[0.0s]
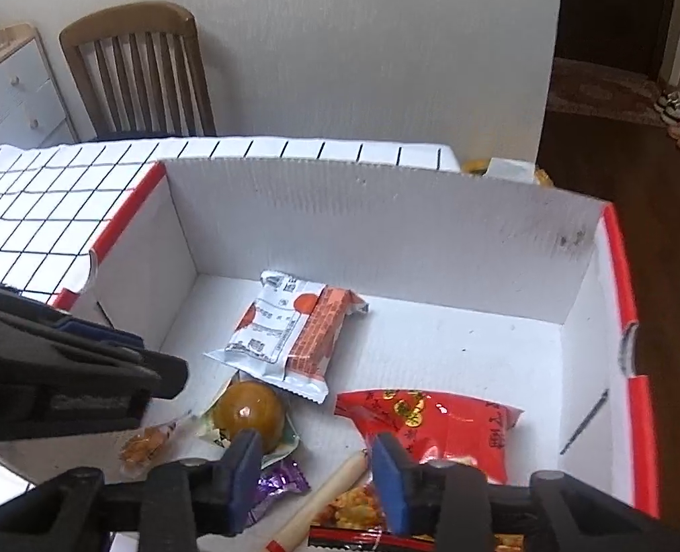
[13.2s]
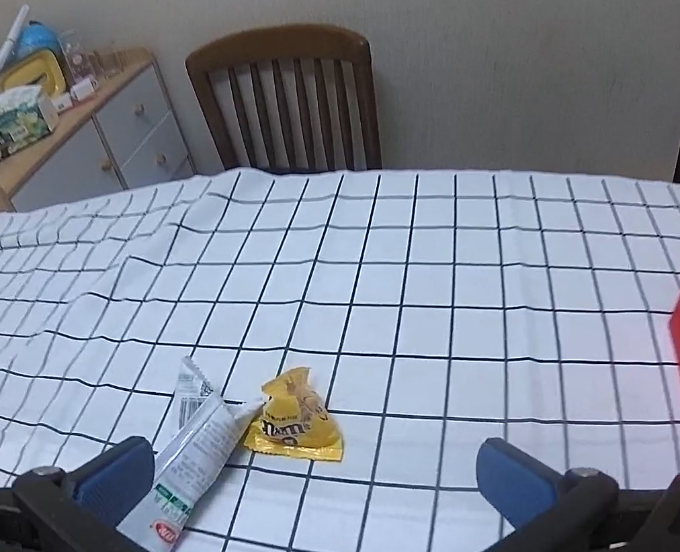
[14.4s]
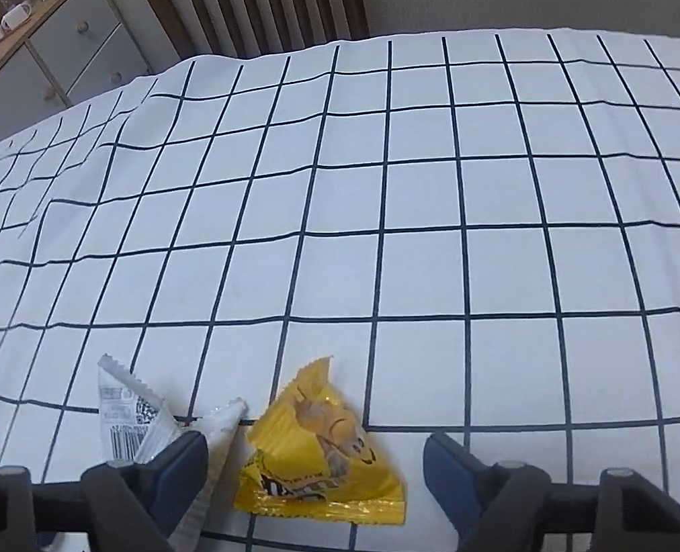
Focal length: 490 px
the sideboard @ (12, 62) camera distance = 61 centimetres.
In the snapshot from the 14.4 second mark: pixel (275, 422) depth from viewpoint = 14 centimetres.
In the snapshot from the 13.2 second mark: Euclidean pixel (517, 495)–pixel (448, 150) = 115 centimetres.
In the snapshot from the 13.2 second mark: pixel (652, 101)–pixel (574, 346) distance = 101 centimetres.
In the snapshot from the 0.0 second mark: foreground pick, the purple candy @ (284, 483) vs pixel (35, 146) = The purple candy @ (284, 483).
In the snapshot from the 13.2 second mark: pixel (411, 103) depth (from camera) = 110 centimetres.
